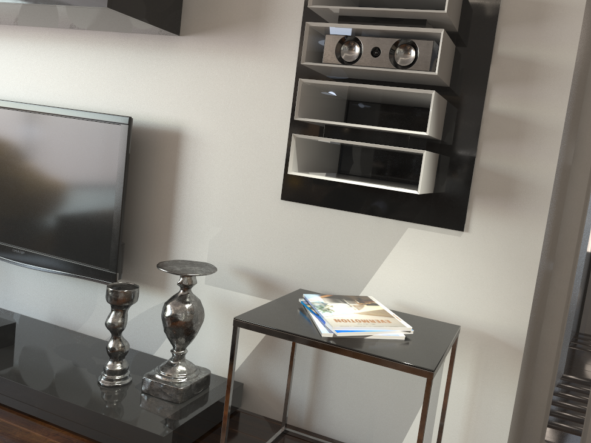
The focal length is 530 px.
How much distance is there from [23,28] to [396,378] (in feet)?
7.43

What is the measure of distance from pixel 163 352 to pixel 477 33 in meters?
1.78

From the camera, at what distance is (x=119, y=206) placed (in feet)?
7.30

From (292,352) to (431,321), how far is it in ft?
1.82

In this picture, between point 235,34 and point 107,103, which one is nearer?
point 235,34

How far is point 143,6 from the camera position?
201 cm

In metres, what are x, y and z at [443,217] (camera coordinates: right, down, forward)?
(0.51, -0.01, 1.78)

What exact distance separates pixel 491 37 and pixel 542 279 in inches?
32.9

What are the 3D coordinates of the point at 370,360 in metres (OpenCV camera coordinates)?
(0.20, 0.37, 1.41)

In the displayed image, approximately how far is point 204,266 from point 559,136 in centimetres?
133

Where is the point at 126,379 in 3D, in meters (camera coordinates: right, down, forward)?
(-0.63, 0.60, 2.10)

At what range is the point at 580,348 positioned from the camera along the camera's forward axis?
1.90 metres

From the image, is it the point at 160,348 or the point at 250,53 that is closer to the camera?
the point at 250,53

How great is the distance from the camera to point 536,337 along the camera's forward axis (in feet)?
6.13

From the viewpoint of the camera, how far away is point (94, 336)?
2.53m

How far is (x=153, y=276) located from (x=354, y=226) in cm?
95

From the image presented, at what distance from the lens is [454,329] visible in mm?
1697

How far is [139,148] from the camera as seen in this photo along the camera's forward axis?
2345 millimetres

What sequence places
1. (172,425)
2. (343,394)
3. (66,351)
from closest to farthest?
1. (172,425)
2. (343,394)
3. (66,351)

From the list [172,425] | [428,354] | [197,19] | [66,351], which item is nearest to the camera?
[428,354]

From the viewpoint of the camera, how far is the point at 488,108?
1.70 m

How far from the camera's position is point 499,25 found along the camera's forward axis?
1.67 metres

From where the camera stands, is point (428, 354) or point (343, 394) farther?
point (343, 394)
